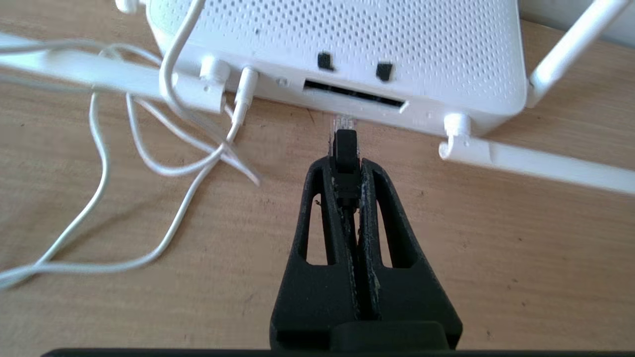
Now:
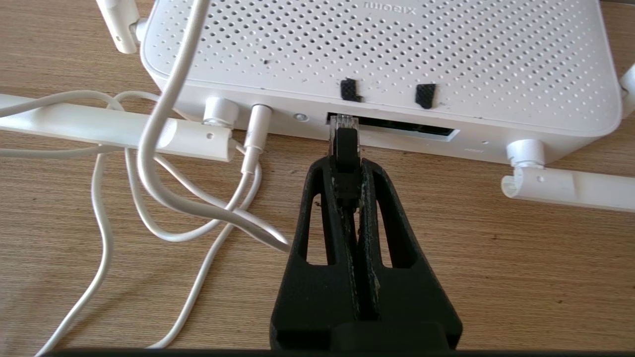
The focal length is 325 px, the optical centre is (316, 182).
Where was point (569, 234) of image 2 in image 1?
[484, 194]
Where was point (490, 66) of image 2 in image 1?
[435, 53]
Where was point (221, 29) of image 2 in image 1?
[220, 1]
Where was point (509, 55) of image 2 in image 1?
[449, 47]
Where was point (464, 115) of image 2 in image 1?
[413, 91]
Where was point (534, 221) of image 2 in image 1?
[459, 183]
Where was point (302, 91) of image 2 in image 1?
[284, 57]
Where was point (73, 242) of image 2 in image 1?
[72, 169]
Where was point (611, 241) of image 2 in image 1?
[513, 201]
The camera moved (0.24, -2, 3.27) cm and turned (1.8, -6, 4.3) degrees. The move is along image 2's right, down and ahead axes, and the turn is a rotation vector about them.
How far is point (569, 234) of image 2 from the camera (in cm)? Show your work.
Same point in image 1: (484, 194)
Lens distortion: small
Corrected for the turn = (484, 194) rotated by (-1.8, 6, -4.3) degrees = (531, 191)
Parallax in y = 191 - 234 = -43 px
Pixels from centre = 191 - 182 = 9 px
Depth = (focal length × move down - pixels from centre × move ahead) / parallax = (325 × (-2) - 9 × 3.27) / (-43) = (-650 - 29.43) / (-43) = -679.43 / (-43) = 15.8 cm
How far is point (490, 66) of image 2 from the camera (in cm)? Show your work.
Same point in image 1: (435, 53)
Lens distortion: small
Corrected for the turn = (435, 53) rotated by (-1.8, 6, -4.3) degrees = (463, 49)
Parallax in x = 463 - 490 = -27 px
Pixels from centre = 463 - 316 = 147 px
Depth = (focal length × move right - pixels from centre × move ahead) / parallax = (325 × 0.24 - 147 × 3.27) / (-27) = (78 - 480.69) / (-27) = -402.69 / (-27) = 14.9 cm
